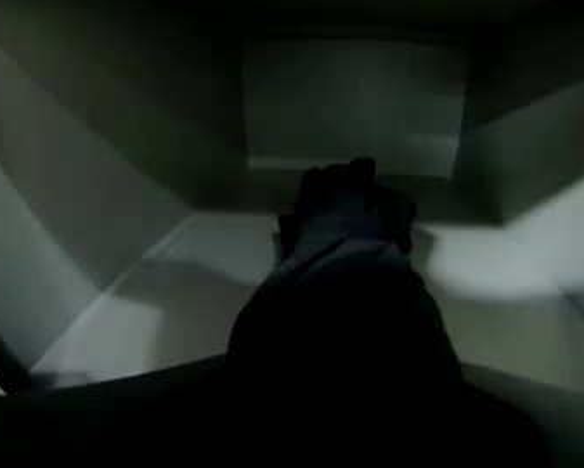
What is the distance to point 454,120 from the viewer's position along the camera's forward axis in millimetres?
290

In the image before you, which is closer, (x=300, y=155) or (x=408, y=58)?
(x=408, y=58)

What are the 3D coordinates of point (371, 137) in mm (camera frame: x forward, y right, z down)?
(336, 109, -134)

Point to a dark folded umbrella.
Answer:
[345, 278]

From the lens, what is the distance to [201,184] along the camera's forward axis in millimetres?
296

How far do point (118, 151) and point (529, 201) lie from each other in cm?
32.7

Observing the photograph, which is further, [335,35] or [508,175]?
[335,35]

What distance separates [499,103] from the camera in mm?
192

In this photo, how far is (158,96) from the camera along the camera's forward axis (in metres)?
0.207

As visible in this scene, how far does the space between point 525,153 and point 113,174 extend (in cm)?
33.0

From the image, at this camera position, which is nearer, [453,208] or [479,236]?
[479,236]

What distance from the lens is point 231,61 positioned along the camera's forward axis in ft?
0.999

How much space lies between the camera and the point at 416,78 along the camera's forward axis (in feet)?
0.923

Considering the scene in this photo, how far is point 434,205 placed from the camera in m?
0.256

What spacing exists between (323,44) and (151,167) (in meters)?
0.257

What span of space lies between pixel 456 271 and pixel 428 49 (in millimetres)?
288

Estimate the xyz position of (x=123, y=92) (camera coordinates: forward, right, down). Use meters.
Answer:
(0.172, -0.132, -0.104)

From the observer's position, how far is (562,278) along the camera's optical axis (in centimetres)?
12.1
